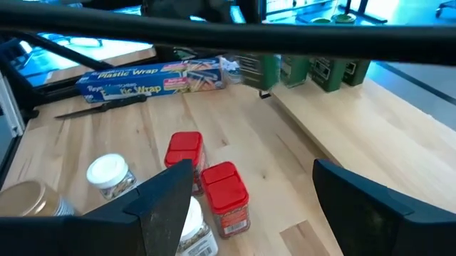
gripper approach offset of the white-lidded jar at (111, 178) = 5.4in
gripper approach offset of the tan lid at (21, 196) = 4.6in
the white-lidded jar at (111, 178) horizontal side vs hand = left
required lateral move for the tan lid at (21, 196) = left
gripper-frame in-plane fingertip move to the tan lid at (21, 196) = 9.7in left, then 4.1in down
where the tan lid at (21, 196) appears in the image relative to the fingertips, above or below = below
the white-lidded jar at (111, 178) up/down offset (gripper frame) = 3.6in down
